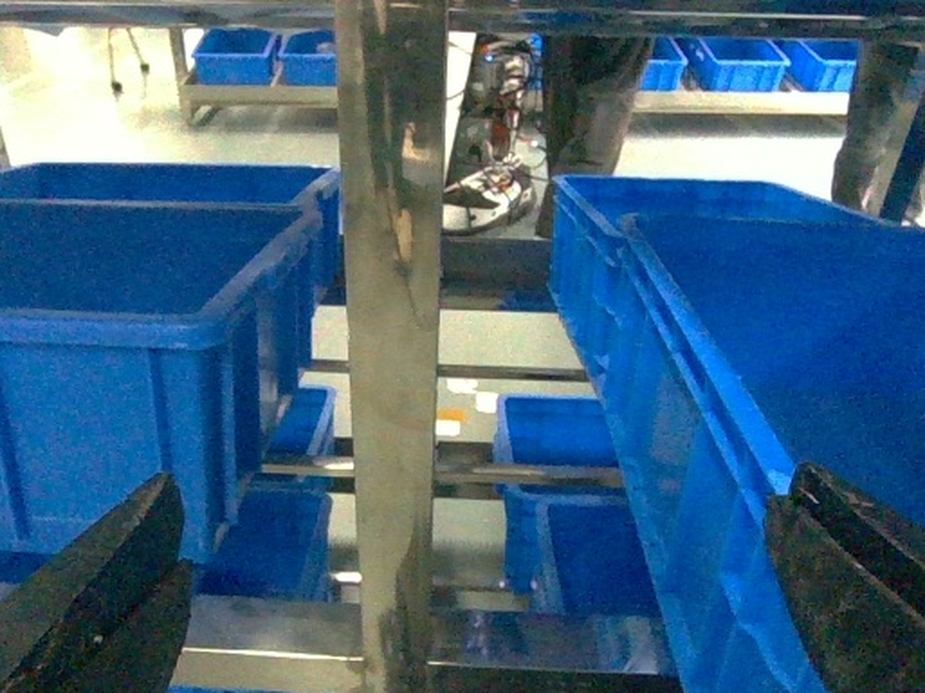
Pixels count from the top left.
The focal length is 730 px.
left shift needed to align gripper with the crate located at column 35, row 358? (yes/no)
yes
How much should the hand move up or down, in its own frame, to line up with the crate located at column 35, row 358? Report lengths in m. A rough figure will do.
0.16 down
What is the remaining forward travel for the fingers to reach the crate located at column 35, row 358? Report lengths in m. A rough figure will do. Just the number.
0.28
